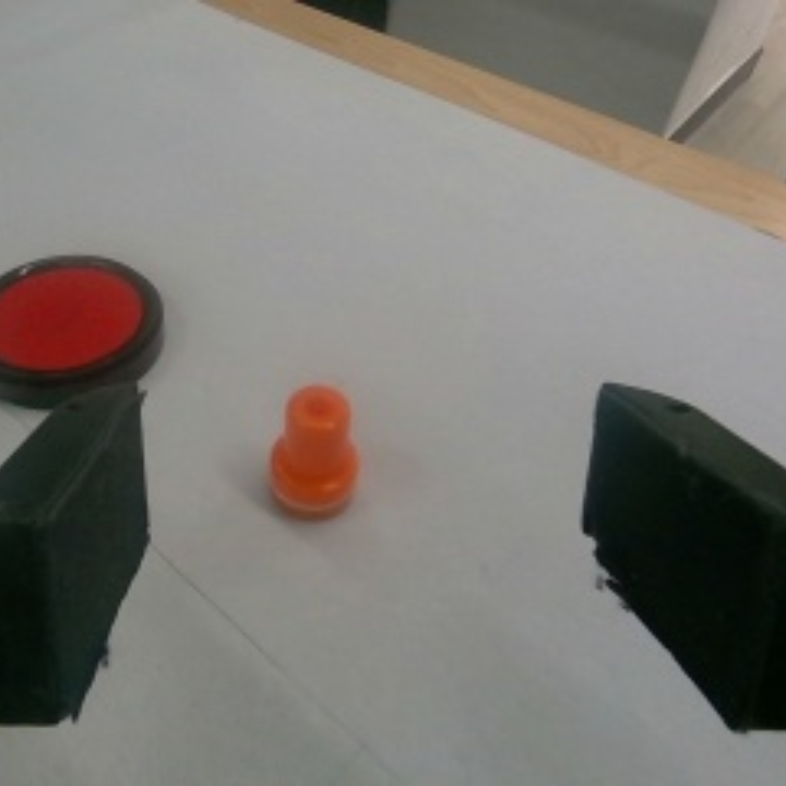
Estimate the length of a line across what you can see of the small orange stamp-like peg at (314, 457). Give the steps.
Physical size ≈ 3.9 cm
Edge pixels: (314, 384), (314, 515)
Size in the image = 515 - 384 = 131 px
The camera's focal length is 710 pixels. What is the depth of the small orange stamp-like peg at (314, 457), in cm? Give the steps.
Depth = focal length · physical size / size in the image = 710 · 3.9 / 131 = 21.1 cm
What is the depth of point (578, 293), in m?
0.29
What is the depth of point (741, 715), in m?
0.07
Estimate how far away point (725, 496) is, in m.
0.07
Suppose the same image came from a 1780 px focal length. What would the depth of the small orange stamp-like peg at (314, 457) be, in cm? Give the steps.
Depth = focal length · physical size / size in the image = 1780 · 3.9 / 131 = 53.0 cm
